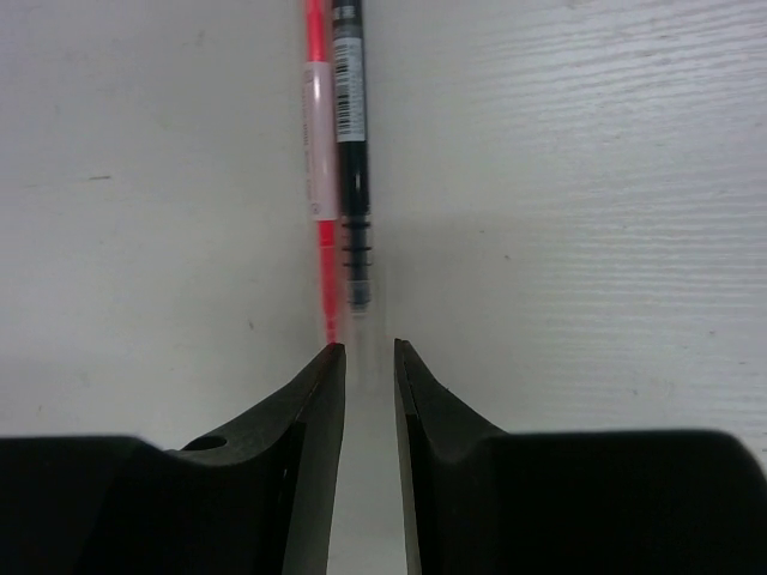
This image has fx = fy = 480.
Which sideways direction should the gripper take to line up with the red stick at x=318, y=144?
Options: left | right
left
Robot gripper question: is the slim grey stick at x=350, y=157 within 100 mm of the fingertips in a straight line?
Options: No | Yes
Yes
